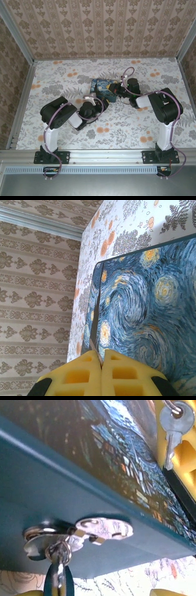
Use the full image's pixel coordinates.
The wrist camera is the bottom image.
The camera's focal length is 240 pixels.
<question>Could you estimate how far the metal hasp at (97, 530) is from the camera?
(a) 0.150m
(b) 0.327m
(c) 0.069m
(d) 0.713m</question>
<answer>c</answer>
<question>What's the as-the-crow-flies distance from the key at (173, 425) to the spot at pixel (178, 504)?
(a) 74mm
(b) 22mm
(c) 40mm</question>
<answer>c</answer>
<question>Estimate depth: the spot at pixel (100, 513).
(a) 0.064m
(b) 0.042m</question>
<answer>a</answer>
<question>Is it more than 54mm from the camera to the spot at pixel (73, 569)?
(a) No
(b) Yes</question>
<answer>b</answer>
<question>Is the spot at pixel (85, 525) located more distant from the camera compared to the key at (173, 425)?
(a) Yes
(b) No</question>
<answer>b</answer>
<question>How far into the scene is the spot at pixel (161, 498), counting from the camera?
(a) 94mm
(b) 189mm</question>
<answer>a</answer>
